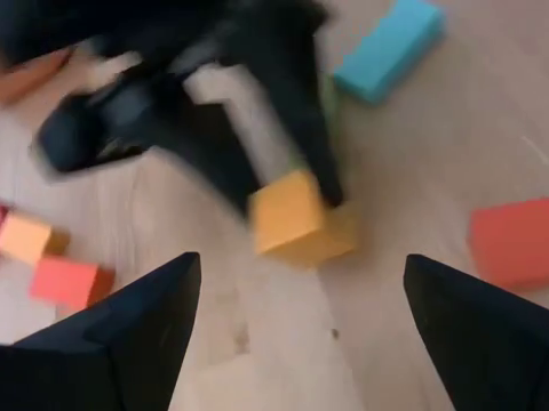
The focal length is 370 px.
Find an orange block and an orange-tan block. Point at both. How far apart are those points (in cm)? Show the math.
Orange block: at (72, 283), depth ~ 24.0 cm
Orange-tan block: at (304, 233), depth ~ 14.3 cm
Gap in the image plane ~ 14.8 cm
Depth gap = 24.0 - 14.3 = 9.7 cm
Straight-line distance = sqrt(gap in the image plane**2 + depth gap**2) = sqrt(14.8**2 + 9.7**2) = 17.7 cm
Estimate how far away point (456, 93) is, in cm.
19.6
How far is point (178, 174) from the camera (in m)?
0.26
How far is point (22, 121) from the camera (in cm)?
36.3
